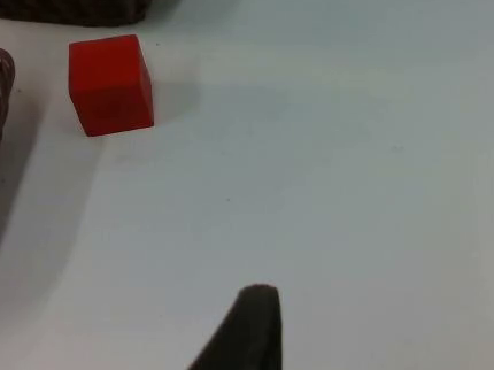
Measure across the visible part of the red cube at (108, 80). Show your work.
Actual size: about 6.6 cm
Edge pixels: (102, 39), (116, 132)
Apparent size = sqrt((116 - 102)^2 + (132 - 39)^2) = 94 px
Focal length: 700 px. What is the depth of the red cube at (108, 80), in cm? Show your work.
Distance from the camera = focal length * actual size / apparent size = 700 * 6.6 / 94 = 49.1 cm
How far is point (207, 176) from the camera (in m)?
0.478
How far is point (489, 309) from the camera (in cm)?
40.8
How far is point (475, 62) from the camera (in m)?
0.542
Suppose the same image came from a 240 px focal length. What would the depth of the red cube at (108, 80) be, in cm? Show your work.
Distance from the camera = focal length * actual size / apparent size = 240 * 6.6 / 94 = 16.9 cm
